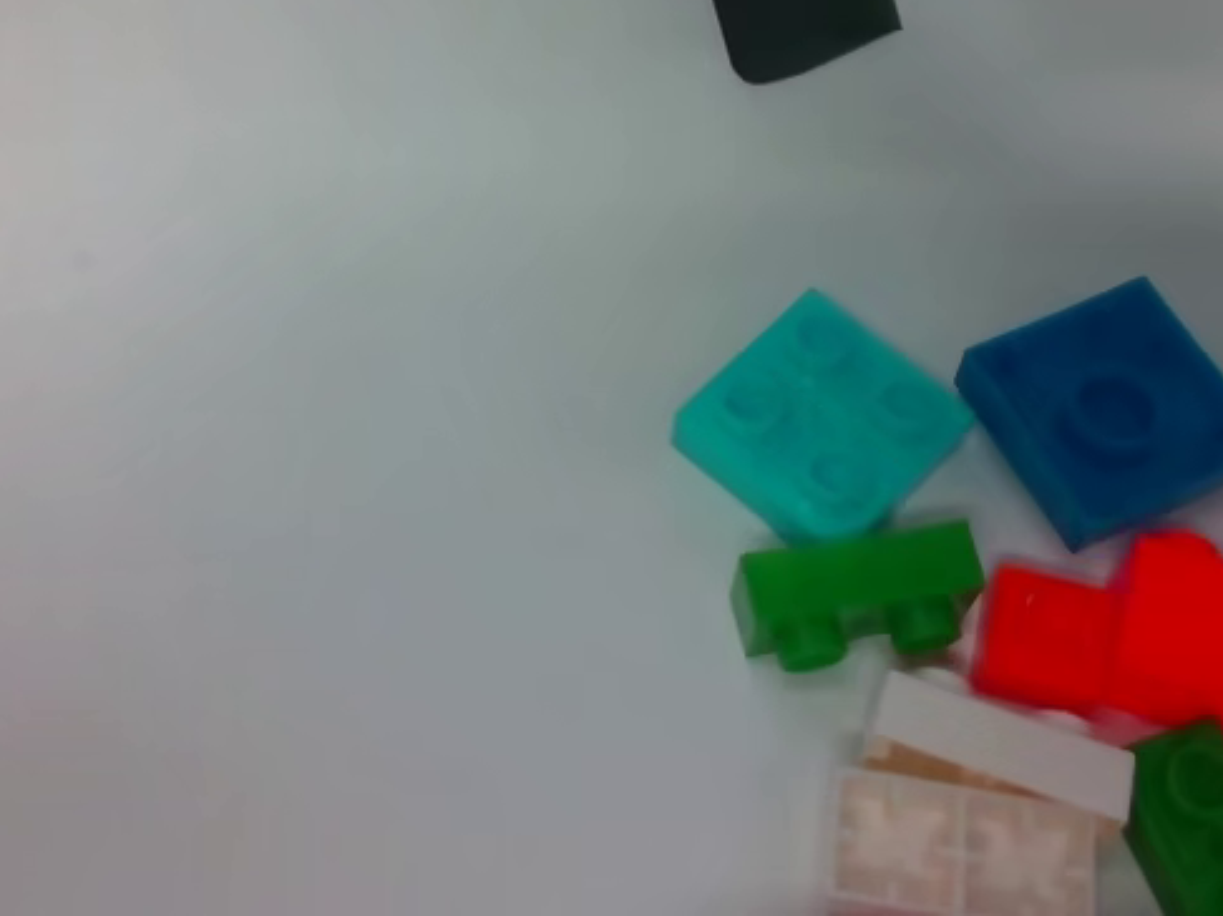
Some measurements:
- How much is the width of the teal block @ [819, 426]? No need to be exact.
- The real-world width of the teal block @ [819, 426] is close to 3cm.
